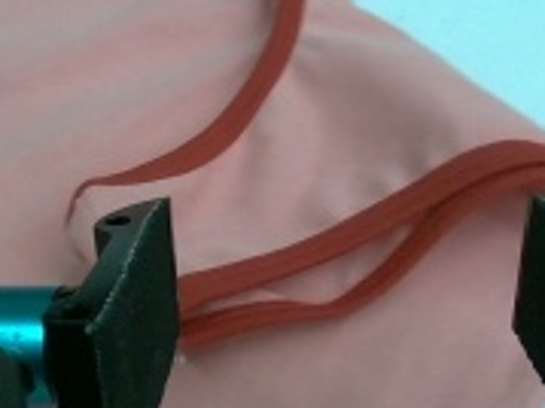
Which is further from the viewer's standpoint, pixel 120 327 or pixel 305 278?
pixel 305 278

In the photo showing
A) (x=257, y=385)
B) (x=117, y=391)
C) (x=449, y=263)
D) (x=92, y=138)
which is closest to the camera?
(x=117, y=391)

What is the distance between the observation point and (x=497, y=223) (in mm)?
199

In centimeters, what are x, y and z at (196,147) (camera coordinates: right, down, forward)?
(-2.4, -1.8, 21.7)

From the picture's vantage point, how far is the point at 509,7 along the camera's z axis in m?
0.269

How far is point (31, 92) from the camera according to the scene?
0.231 meters

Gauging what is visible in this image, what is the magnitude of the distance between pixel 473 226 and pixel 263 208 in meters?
0.063

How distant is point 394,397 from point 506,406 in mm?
30

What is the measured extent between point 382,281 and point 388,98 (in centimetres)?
6.0

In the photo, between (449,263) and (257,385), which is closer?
(257,385)

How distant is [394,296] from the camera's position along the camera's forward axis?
185mm

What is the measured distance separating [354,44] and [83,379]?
183 millimetres

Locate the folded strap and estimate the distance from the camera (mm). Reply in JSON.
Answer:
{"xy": [369, 245], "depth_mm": 188}

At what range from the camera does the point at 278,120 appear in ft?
0.733

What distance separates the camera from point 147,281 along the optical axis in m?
0.091

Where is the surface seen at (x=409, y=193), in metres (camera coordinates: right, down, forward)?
(0.039, -0.003, 0.187)

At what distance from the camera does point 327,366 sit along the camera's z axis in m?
0.173

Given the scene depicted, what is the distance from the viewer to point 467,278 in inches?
7.46
